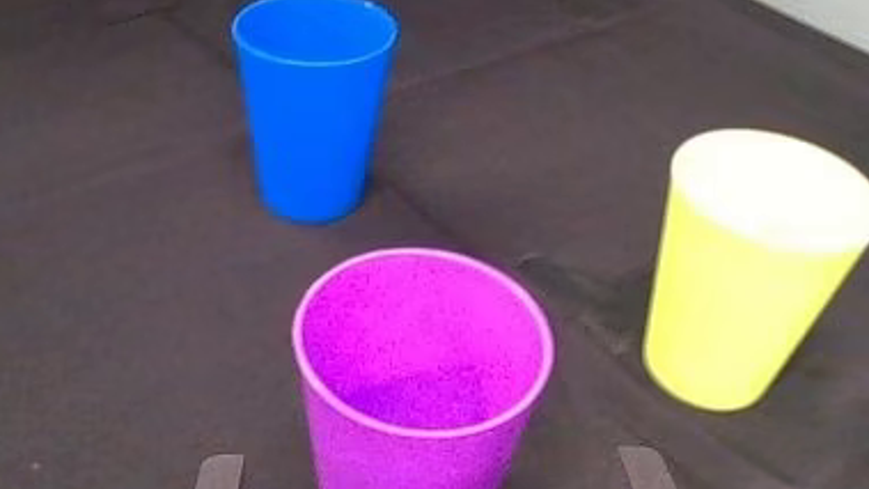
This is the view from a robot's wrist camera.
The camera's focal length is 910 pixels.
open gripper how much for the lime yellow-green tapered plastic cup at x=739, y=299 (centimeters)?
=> 5.6 cm.
